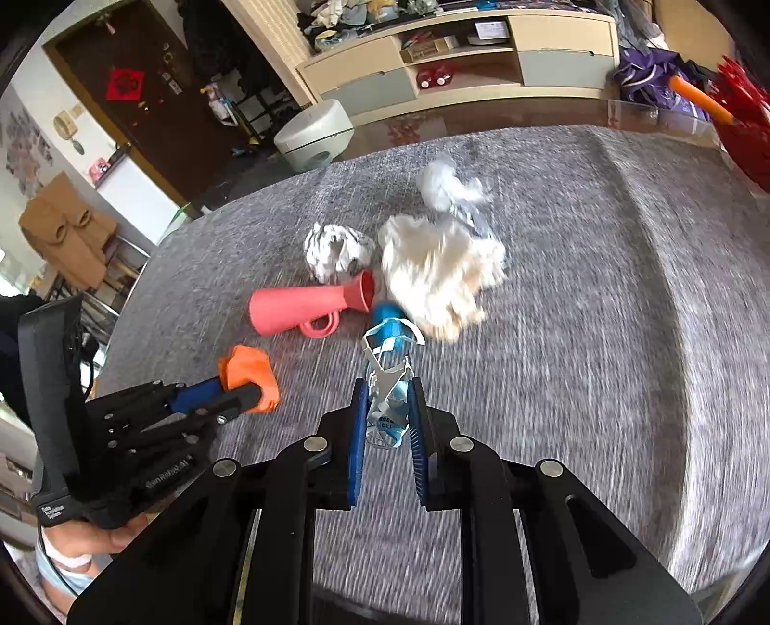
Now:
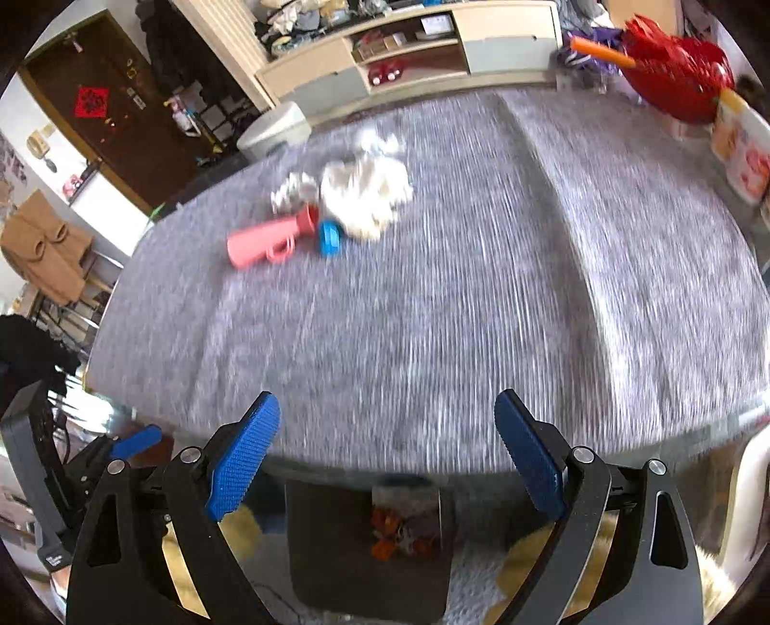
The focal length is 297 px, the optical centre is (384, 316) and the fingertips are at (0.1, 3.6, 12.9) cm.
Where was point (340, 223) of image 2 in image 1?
[406, 310]
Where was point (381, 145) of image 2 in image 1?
[460, 191]
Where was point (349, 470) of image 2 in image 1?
[393, 613]
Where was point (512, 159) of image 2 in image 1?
[624, 243]
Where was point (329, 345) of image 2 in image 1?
[383, 486]
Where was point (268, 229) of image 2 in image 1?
[305, 294]
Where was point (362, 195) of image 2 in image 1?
[443, 284]
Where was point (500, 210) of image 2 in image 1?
[612, 327]
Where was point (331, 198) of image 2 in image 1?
[397, 279]
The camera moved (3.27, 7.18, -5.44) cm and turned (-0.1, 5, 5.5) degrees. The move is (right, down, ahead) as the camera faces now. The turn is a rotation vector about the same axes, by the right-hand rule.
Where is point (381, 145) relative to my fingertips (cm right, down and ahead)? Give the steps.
In image 1: (460, 191)
Lens distortion: too large to triangulate
Depth by eye ≈ 25.4 cm
Right of the camera ≈ -0.3 cm
Down from the camera ≈ -16.6 cm
From the fingertips = (right, down, depth) − fingertips = (-0.3, -16.6, 25.4) − (0.1, 3.6, 12.9) = (-0.4, -20.2, 12.5) cm
If I closed now, would that point be between the fingertips? no
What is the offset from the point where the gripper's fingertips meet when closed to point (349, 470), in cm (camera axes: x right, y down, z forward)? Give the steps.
In image 1: (393, 613)
Lens distortion: too large to triangulate
Depth by eye ≈ 15.4 cm
Right of the camera ≈ -2.0 cm
Down from the camera ≈ 8.9 cm
From the fingertips = (right, down, depth) − fingertips = (-2.0, 8.9, 15.4) − (0.1, 3.6, 12.9) = (-2.1, 5.3, 2.5) cm
If I closed now, would that point be between the fingertips? no
